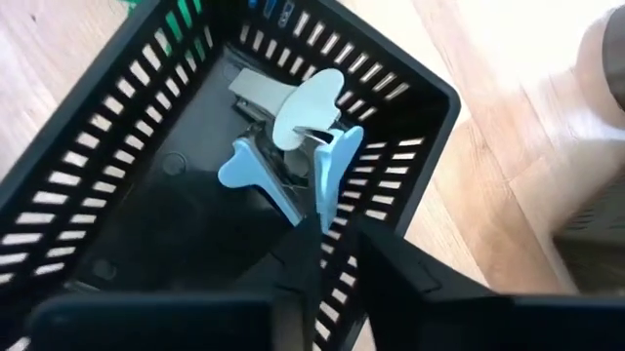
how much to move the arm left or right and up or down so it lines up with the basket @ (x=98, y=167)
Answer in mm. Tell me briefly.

Needs 86 millimetres to the left and 19 millimetres up to point at the basket @ (x=98, y=167).

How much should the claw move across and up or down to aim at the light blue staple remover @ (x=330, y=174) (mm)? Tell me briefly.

4 millimetres to the left and 15 millimetres up should do it.

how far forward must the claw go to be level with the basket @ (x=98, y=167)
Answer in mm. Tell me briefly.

Roughly 9 millimetres.

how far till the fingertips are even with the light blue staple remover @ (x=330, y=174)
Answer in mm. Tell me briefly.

15 millimetres or so.

